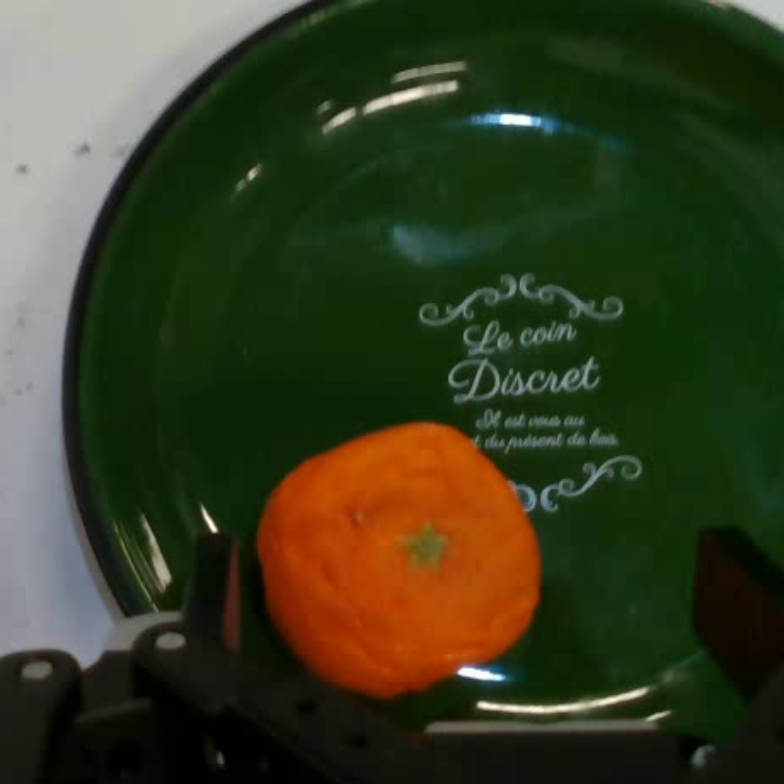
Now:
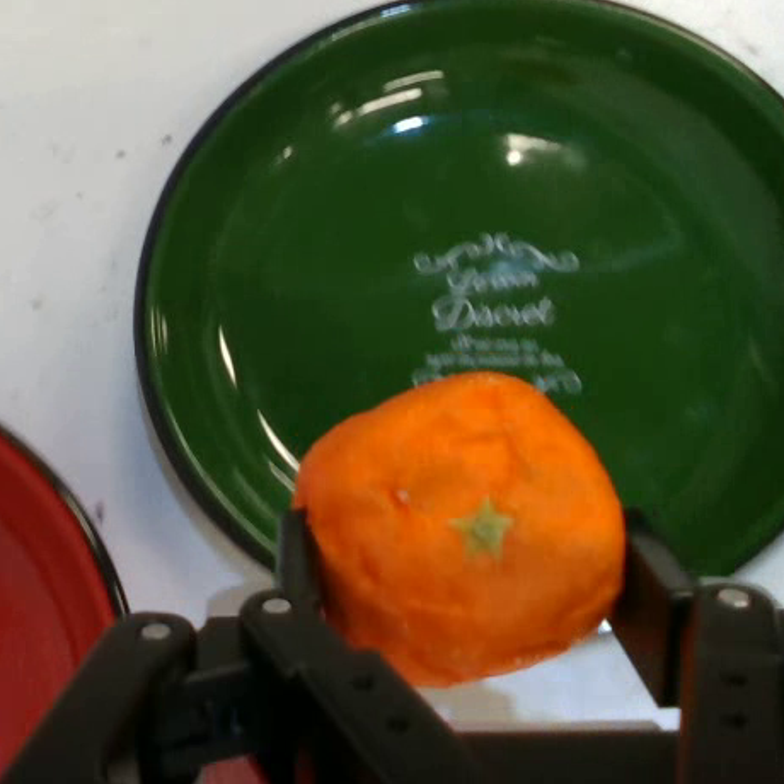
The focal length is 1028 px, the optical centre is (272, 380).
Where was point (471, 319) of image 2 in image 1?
[495, 386]
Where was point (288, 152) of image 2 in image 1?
[253, 173]
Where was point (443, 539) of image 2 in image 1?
moved
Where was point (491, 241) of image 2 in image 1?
[514, 283]
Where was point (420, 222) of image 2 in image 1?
[423, 259]
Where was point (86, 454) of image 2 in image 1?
[0, 588]
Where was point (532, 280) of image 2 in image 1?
[568, 333]
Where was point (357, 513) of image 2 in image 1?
moved
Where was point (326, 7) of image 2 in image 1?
out of view
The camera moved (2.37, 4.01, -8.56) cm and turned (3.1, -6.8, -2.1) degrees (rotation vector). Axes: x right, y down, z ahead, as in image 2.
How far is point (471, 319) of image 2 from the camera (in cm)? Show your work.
In image 1: (495, 386)
Lens distortion: small
Without the rotation = (495, 386) rotated by (-3.1, 6.8, 2.1) degrees = (626, 454)
Shift in x = 626 - 471 = 155 px
Pixels from centre = 626 - 272 = 354 px
Depth = (focal length · move right - pixels from centre · move ahead) / shift = (1028 · 2.37 - 354 · (-8.56)) / 155 = (2436.36 - (-3030.24)) / 155 = 5466.6 / 155 = 35.3 cm
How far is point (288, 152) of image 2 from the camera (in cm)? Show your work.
In image 1: (253, 173)
Lens distortion: small
Without the rotation = (253, 173) rotated by (-3.1, 6.8, 2.1) degrees = (382, 231)
Shift in x = 382 - 288 = 94 px
Pixels from centre = 382 - 272 = 110 px
Depth = (focal length · move right - pixels from centre · move ahead) / shift = (1028 · 2.37 - 110 · (-8.56)) / 94 = (2436.36 - (-941.6)) / 94 = 3377.96 / 94 = 35.9 cm
